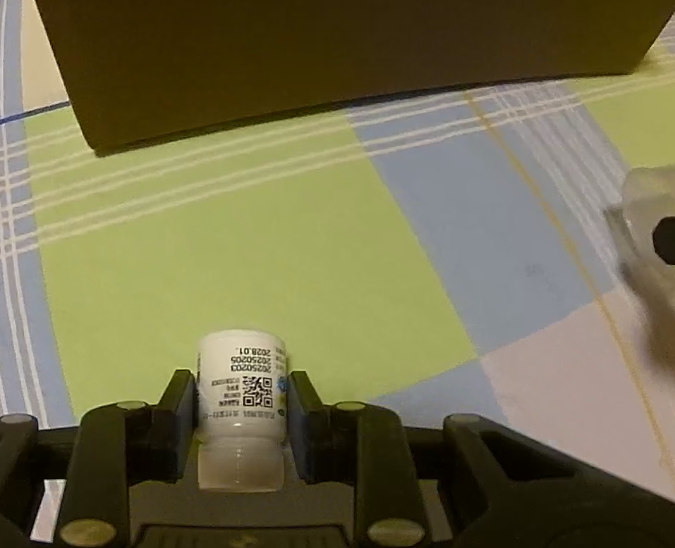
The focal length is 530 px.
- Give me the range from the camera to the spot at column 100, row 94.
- The camera is separated from the spot at column 100, row 94 by 17.6 cm.
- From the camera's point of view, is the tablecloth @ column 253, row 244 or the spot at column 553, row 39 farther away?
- Seen from the camera, of the spot at column 553, row 39 and the tablecloth @ column 253, row 244 the further one is the spot at column 553, row 39.
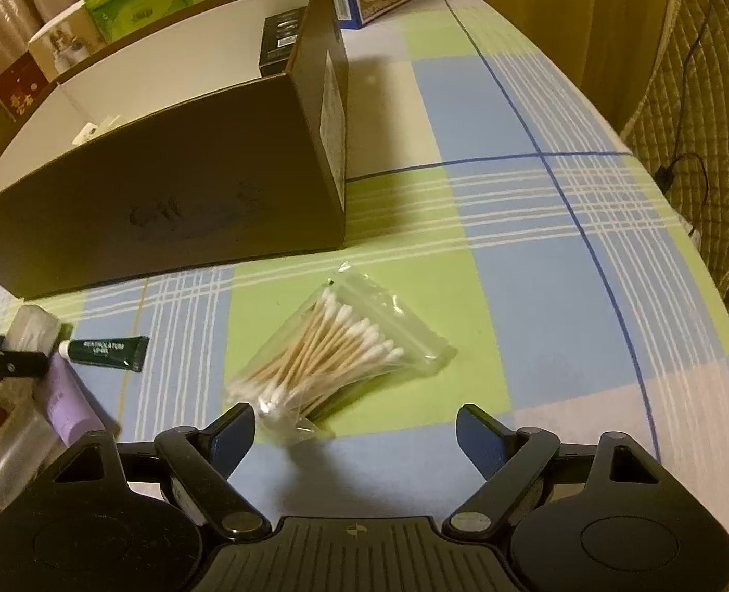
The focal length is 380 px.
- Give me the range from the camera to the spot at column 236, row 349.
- The camera is separated from the spot at column 236, row 349 by 21.0 cm.
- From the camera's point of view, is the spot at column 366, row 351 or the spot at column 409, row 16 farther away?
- Seen from the camera, of the spot at column 409, row 16 and the spot at column 366, row 351 the further one is the spot at column 409, row 16.
